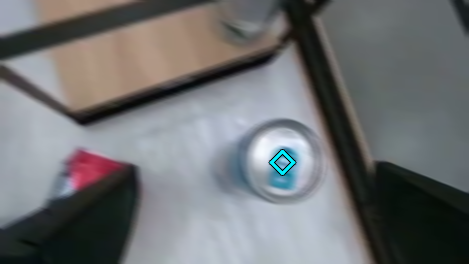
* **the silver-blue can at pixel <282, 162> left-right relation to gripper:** Right
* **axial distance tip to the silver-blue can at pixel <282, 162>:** 3.4 inches
